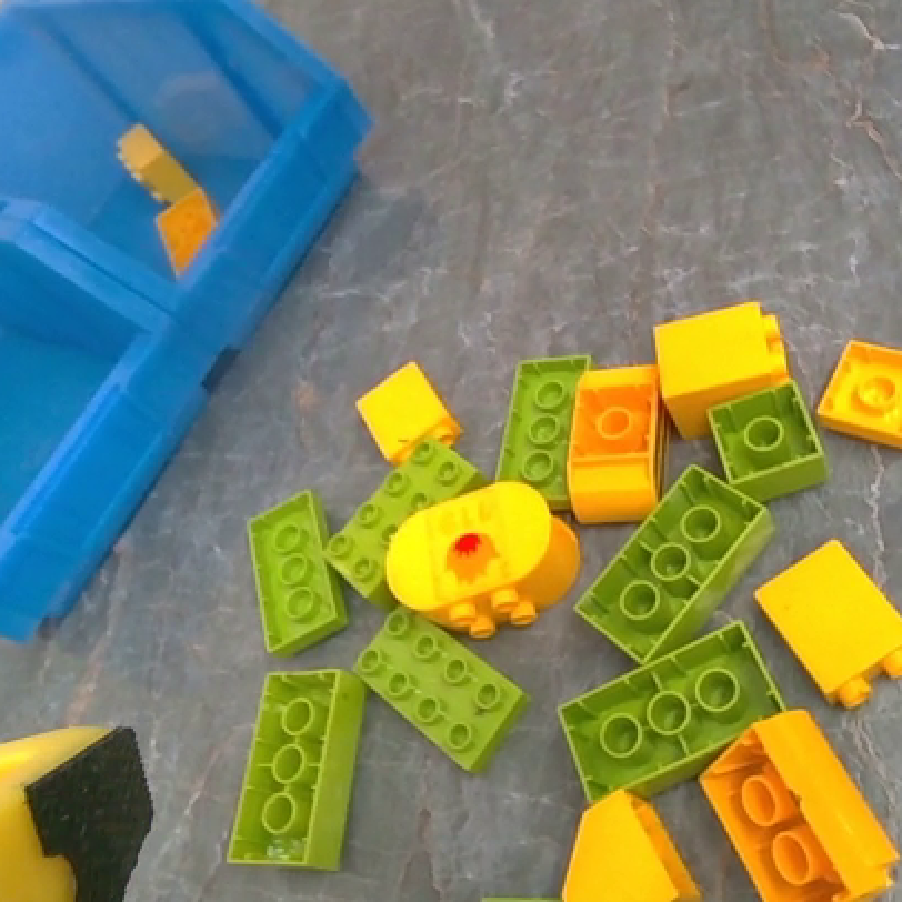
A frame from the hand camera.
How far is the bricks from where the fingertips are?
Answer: ~184 millimeters
